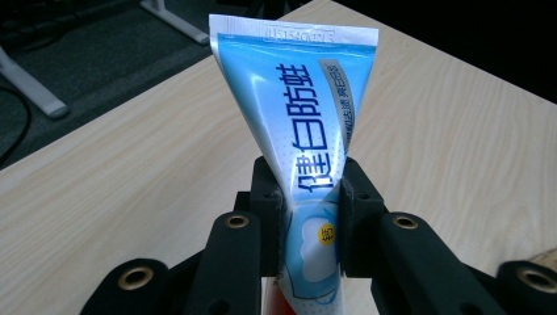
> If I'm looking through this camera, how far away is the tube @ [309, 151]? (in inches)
3.4 in, roughly.
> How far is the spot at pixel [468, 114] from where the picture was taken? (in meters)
Roughly 0.340 m.
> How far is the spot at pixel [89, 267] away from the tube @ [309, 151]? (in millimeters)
Close to 183 mm.
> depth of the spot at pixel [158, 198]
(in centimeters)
22.2 cm, roughly.
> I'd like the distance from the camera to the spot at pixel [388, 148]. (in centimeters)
The spot at pixel [388, 148] sits about 28.8 cm away.
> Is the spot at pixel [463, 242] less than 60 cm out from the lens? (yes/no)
Yes.
